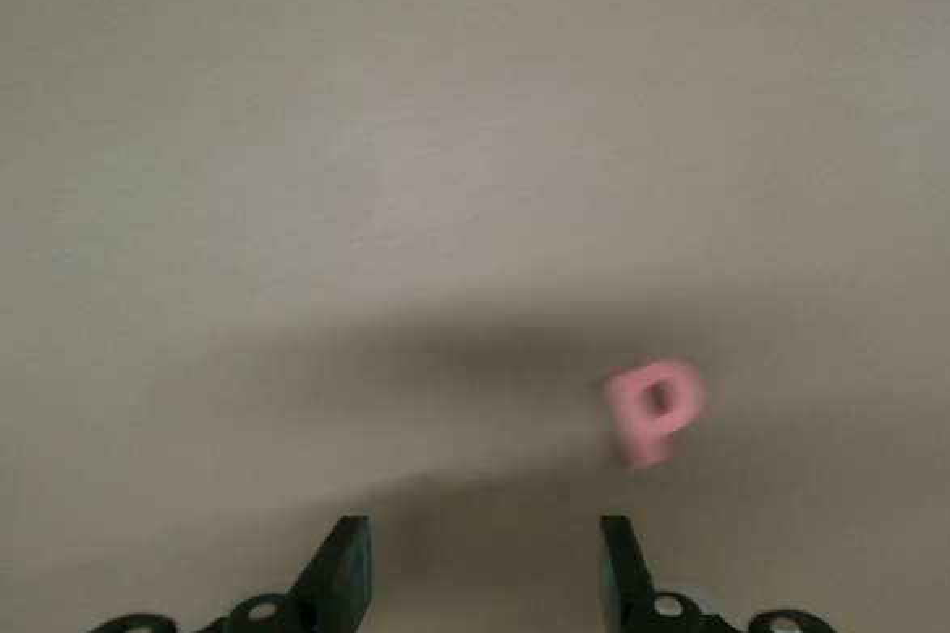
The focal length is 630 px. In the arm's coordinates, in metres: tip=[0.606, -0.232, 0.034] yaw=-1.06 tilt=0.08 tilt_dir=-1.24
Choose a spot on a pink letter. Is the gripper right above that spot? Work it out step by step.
Pink letter: pixel (656, 397)
Spot straight below the gripper: (481, 479)
Gap right in the image ≈ 0.060 m
Gap up in the image ≈ 0.025 m
Image right, in the arm's axes = (cos(yaw), sin(yaw)) = (cos(-1.06), sin(-1.06)) = (0.489, -0.872)
Image up, in the arm's axes = (-sin(yaw), cos(yaw)) = (0.872, 0.489)
Move = gap right × image right + gap up × image up = 0.060 × (0.489, -0.872) + 0.025 × (0.872, 0.489) = (0.051, -0.040) m
Goal = tip + move = (0.606, -0.232) + (0.051, -0.040) = (0.657, -0.272) m
Distance to move = √(0.051² + (-0.040)²) = 0.065 m
Lined up (within 0.02 m)? 0.065 ≥ 0.02, so no
